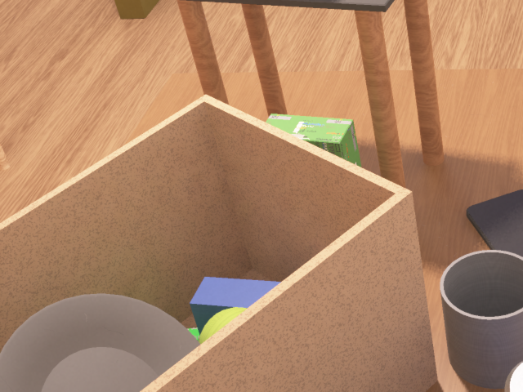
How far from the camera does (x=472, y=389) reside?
0.820 metres

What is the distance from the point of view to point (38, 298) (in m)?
0.827

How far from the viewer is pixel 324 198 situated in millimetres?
794

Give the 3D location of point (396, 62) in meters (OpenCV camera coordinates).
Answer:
(0.354, -0.350, 2.427)

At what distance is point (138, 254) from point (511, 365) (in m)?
0.356

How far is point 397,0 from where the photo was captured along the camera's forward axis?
2.693m

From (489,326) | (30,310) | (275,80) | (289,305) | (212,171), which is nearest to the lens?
(289,305)

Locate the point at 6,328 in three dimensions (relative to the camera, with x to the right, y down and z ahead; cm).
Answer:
(-22.4, 11.7, 81.6)

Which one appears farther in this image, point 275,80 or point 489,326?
point 275,80

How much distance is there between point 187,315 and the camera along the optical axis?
37.82 inches

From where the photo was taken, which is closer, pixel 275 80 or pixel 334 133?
pixel 334 133

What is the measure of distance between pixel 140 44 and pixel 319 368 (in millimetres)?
2222

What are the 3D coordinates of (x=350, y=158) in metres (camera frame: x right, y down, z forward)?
(0.083, -0.035, 0.869)

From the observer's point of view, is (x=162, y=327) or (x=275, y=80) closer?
(x=162, y=327)

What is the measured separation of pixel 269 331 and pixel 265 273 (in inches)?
12.96

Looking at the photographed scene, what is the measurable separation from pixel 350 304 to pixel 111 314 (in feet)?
0.692

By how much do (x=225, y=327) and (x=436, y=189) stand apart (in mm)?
479

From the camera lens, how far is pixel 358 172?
28.95 inches

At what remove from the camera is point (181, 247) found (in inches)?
36.17

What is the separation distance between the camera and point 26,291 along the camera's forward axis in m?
0.816

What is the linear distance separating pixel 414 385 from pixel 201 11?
43.6 cm

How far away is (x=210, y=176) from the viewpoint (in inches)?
35.83

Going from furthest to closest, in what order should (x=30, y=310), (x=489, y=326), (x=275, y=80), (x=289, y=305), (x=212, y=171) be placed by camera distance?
1. (x=275, y=80)
2. (x=212, y=171)
3. (x=30, y=310)
4. (x=489, y=326)
5. (x=289, y=305)
